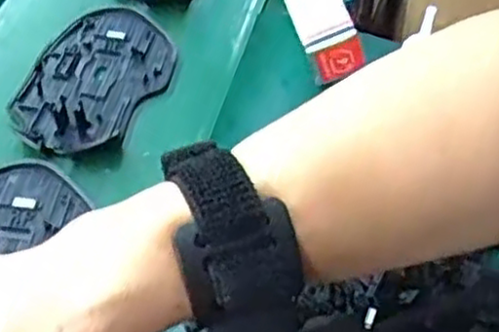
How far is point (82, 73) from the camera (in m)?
0.40
